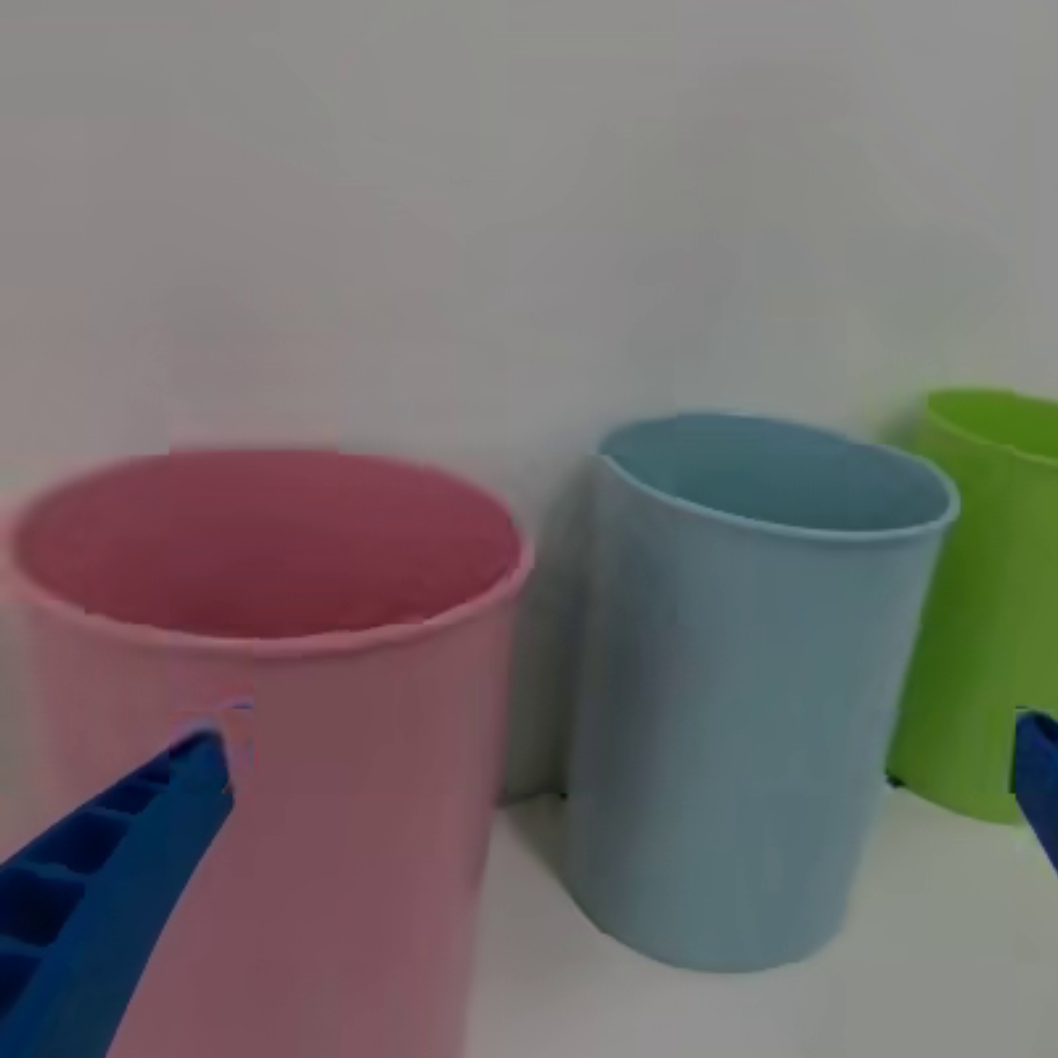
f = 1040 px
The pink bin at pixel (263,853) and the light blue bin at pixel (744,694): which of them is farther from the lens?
I think the light blue bin.

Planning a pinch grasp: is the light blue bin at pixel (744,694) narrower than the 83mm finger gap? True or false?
false

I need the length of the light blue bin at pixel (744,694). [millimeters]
It measures roughly 269mm.

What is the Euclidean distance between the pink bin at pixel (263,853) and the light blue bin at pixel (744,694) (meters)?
Close to 0.202m.

